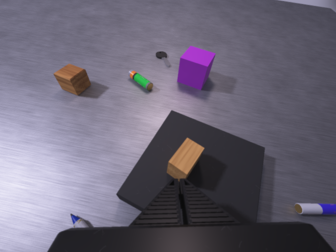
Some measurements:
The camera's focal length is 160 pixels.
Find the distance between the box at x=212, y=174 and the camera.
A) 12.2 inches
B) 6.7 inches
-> B
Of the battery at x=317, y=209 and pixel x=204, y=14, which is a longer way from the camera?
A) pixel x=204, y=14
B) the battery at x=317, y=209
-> A
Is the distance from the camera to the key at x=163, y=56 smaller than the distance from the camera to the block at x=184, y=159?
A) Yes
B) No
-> B
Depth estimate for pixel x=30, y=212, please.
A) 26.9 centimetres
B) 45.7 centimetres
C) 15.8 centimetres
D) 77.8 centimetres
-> C
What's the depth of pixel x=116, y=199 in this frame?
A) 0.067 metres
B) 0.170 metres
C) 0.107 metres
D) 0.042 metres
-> B
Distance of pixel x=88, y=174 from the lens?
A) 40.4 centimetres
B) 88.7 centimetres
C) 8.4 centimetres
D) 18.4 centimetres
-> D
